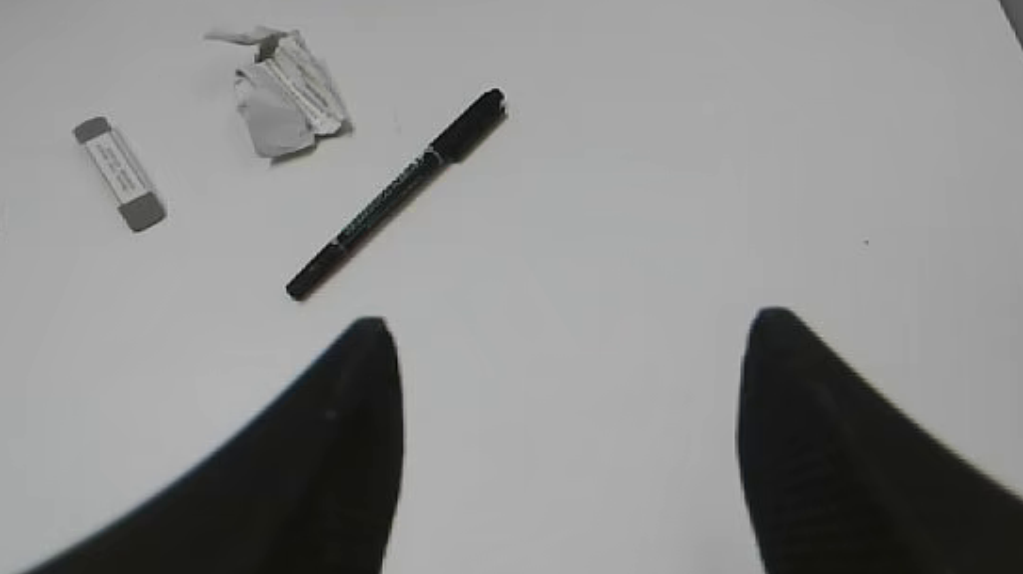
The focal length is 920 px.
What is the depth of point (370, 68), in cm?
46.5
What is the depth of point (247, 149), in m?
0.433
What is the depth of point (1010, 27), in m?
0.494
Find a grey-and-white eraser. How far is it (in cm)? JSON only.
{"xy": [140, 207], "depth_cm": 40.3}
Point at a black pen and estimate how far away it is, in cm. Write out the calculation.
Position in the image: (454, 143)
Opposite edges: (295, 298), (502, 97)
Span in the image = √((502 - 295)² + (298 - 97)²) = 289 px
True span ≈ 13.4 cm
Distance = focal length × true span / span in the image = 920 × 13.4 / 289 = 42.7 cm
